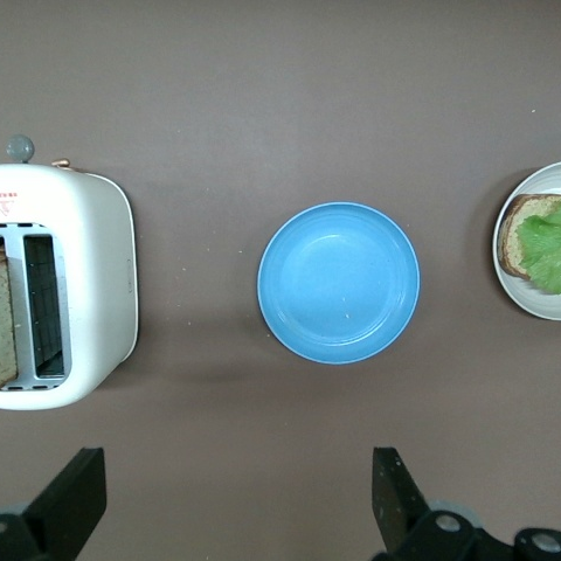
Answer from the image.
Prompt: After a top-bottom mirror of this image, would the toaster sit in the left or right half?
Response: Left.

Prompt: If the camera wanted to lean toward the toaster, which way would it lean, left or right?
Response: Left.

